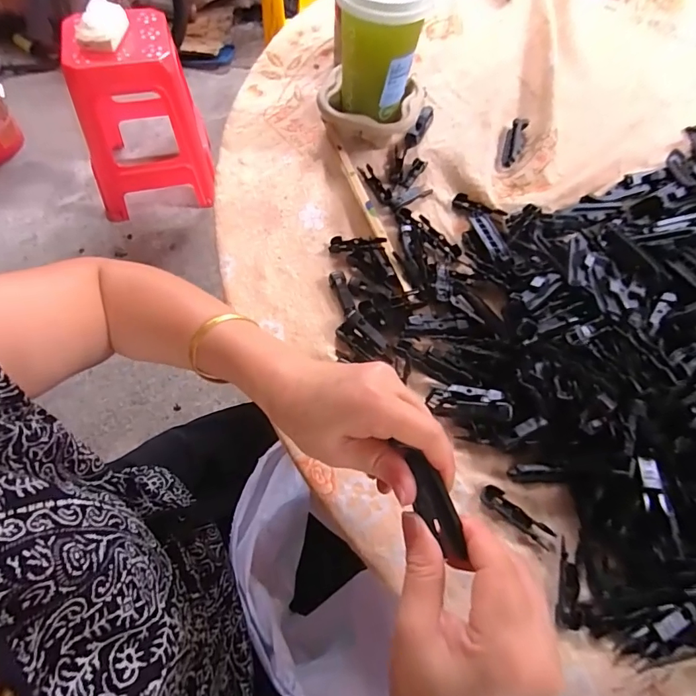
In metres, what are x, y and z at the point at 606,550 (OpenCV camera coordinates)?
(0.176, 0.138, 0.320)

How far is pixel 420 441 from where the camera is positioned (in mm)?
239

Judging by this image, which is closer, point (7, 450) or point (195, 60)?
point (7, 450)

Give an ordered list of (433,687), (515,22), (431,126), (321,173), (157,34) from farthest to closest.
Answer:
(157,34) → (515,22) → (431,126) → (321,173) → (433,687)

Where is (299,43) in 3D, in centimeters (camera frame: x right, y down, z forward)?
(-6.9, -42.0, 57.5)

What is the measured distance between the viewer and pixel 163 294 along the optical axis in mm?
322

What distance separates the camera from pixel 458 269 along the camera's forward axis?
42.3 cm

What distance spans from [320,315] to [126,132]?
5.122 ft

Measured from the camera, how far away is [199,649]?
364 mm

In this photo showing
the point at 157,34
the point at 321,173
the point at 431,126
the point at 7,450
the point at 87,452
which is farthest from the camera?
the point at 157,34

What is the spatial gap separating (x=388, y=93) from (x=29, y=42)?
2.105m

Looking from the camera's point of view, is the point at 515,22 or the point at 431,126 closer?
the point at 431,126

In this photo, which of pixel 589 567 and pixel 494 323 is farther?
pixel 494 323

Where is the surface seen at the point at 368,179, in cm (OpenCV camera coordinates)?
(2.1, -18.5, 46.8)

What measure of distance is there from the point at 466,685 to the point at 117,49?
4.580 ft

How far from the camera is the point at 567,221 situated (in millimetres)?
442

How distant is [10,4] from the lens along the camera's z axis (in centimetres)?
153.2

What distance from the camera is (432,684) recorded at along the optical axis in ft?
0.685

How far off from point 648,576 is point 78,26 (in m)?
1.431

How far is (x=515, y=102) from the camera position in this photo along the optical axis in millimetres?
547

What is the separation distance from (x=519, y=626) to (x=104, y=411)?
112.9cm

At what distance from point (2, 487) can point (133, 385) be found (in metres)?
0.995

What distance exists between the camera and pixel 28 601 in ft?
0.700
